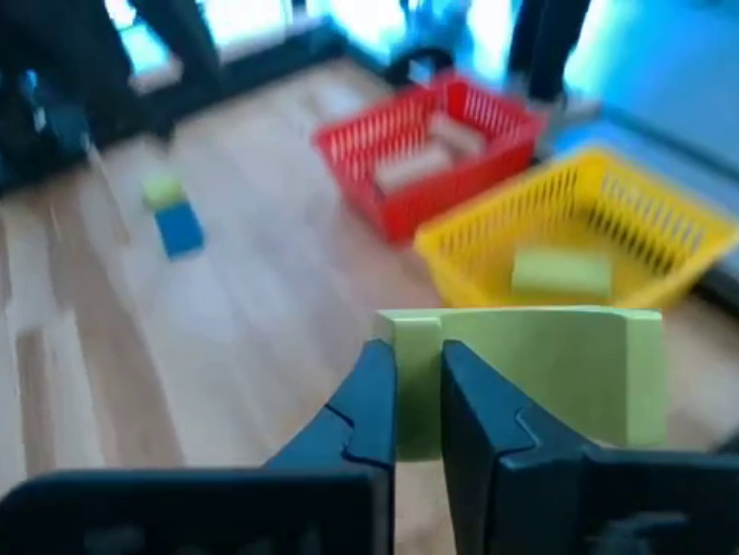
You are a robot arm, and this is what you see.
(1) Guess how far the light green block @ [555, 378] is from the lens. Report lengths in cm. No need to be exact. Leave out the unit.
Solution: 11
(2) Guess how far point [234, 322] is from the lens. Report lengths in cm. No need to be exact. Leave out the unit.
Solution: 35
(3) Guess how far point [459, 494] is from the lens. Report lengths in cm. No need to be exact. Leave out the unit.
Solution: 7
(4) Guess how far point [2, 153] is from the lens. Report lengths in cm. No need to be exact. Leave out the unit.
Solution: 49
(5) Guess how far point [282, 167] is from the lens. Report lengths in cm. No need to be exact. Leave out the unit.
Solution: 48
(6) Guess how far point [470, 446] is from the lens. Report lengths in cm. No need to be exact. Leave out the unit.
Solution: 6
